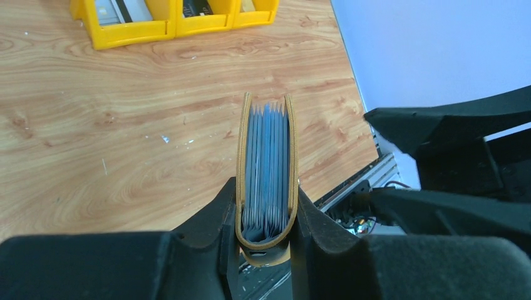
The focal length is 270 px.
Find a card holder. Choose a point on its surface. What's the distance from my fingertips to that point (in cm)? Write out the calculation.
Where the fingertips would meet: at (269, 186), depth ≈ 14.9 cm
Card holder: at (268, 157), depth ≈ 11.4 cm
Ahead = object depth − fingertip depth = 11.4 − 14.9 = -3.5 cm
Right of the fingertips ≈ 0.0 cm
Down from the fingertips ≈ -1.6 cm
Total distance = √(ahead² + right² + down²) = √((-3.5)² + 0.0² + (-1.6)²) = 3.8 cm
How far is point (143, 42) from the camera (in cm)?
42.0
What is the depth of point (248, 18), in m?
0.522
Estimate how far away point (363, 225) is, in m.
0.731
